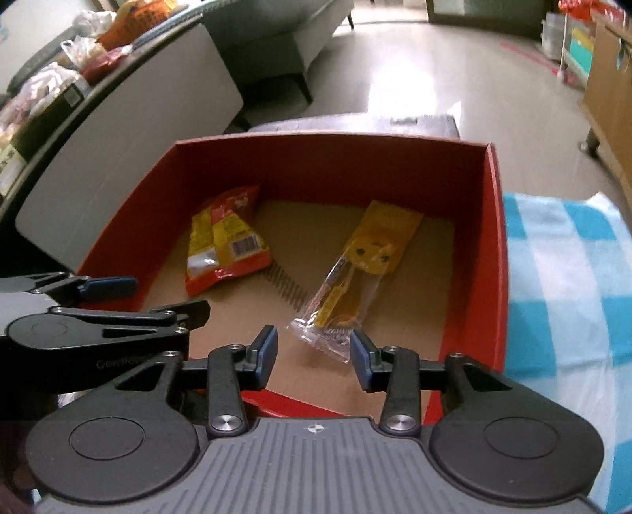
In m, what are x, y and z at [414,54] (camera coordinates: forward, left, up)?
(0.876, -0.386, 0.829)

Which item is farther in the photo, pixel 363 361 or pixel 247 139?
pixel 247 139

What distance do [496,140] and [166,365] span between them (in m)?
0.77

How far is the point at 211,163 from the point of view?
0.25m

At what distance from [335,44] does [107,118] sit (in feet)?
3.80

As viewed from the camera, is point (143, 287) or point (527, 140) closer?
point (143, 287)

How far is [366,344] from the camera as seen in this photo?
0.11m

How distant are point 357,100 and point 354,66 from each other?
286mm

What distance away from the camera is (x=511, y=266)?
17.7cm

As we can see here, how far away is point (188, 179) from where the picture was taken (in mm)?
266

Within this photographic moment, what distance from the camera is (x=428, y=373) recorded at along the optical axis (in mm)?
86

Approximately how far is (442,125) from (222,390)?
0.33 metres

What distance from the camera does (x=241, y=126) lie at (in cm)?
73.6

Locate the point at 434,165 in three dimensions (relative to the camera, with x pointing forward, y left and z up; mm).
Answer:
(185, -83, 71)

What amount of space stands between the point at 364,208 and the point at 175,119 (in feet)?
1.61

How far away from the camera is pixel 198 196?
0.922ft

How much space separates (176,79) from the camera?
465mm

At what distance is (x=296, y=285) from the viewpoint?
0.21 meters

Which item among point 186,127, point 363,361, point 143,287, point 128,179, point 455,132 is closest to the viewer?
point 363,361

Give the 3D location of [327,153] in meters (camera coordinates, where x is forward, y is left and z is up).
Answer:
(0.209, -0.009, 0.086)

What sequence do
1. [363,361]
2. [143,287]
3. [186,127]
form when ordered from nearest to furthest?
[363,361]
[143,287]
[186,127]

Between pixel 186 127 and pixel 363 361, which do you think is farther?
pixel 186 127

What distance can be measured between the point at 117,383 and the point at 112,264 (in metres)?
0.18
